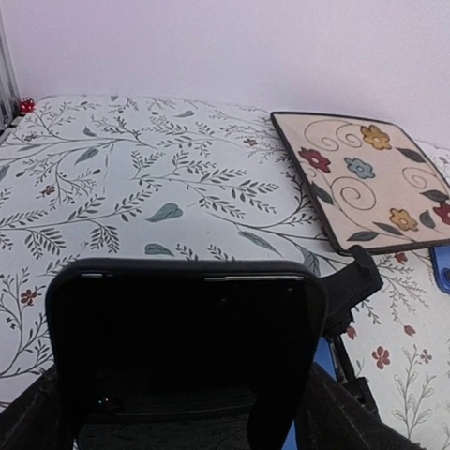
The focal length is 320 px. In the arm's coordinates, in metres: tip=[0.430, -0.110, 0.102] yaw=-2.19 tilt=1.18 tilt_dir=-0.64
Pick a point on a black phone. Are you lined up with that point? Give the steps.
Black phone: at (160, 341)
Going straight down, the gripper lands at: (184, 382)
Offset right in the picture ≈ -0.007 m
Offset up in the picture ≈ 0.003 m
Picture right, in the arm's axes = (cos(yaw), sin(yaw)) = (cos(-2.19), sin(-2.19)) = (-0.580, -0.814)
Picture up, in the arm's axes = (-sin(yaw), cos(yaw)) = (0.814, -0.580)
Move = offset right · picture right + offset up · picture up = -0.007 · (-0.580, -0.814) + 0.003 · (0.814, -0.580) = (0.007, 0.004) m
Target = tip + move = (0.430, -0.110) + (0.007, 0.004) = (0.437, -0.106) m
Distance to move = √(0.007² + 0.004²) = 0.008 m
Lined up (within 0.02 m)? 0.008 < 0.02, so yes
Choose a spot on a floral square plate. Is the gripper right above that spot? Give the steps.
Floral square plate: at (381, 197)
Going straight down, the gripper lands at: (184, 382)
Offset right in the picture ≈ 0.205 m
Offset up in the picture ≈ 0.186 m
Picture right, in the arm's axes = (cos(yaw), sin(yaw)) = (cos(-2.19), sin(-2.19)) = (-0.580, -0.814)
Picture up, in the arm's axes = (-sin(yaw), cos(yaw)) = (0.814, -0.580)
Move = offset right · picture right + offset up · picture up = 0.205 · (-0.580, -0.814) + 0.186 · (0.814, -0.580) = (0.033, -0.275) m
Target = tip + move = (0.430, -0.110) + (0.033, -0.275) = (0.463, -0.385) m
Distance to move = √(0.033² + (-0.275)²) = 0.277 m
Lined up (within 0.02 m)? 0.277 ≥ 0.02, so no
